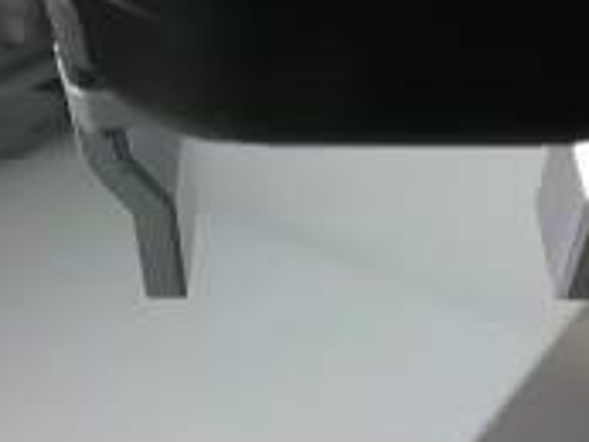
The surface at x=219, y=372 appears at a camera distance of 1.57 m.
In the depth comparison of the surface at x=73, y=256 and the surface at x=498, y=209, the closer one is the surface at x=498, y=209.
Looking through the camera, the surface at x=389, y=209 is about 1.69 m away.
